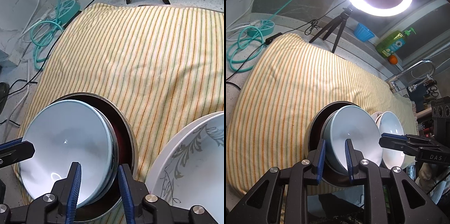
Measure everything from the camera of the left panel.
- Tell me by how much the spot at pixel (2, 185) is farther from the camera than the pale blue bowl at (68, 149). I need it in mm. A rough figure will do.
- 167 mm
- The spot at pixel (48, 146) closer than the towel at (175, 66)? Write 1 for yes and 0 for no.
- 1
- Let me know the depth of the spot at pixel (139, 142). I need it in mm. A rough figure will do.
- 208 mm
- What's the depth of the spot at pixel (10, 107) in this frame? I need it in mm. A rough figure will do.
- 414 mm
